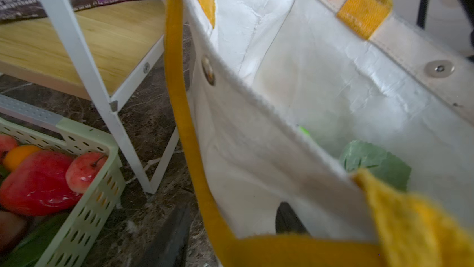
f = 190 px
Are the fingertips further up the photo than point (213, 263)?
Yes.
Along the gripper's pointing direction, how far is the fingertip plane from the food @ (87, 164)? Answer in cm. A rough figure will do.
Estimated 7 centimeters.
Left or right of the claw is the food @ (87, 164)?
From what I can see, left.
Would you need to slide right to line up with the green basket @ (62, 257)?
No.
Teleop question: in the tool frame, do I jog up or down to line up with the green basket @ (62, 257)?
It's down in the gripper's frame.
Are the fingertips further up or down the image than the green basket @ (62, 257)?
In the image, the fingertips appear further up.
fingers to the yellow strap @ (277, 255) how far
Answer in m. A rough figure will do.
My estimate: 0.04 meters.
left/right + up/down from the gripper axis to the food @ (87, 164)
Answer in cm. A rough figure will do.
Go 13 centimeters left and 3 centimeters down.
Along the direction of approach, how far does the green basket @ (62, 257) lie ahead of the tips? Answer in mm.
Still 22 millimeters.
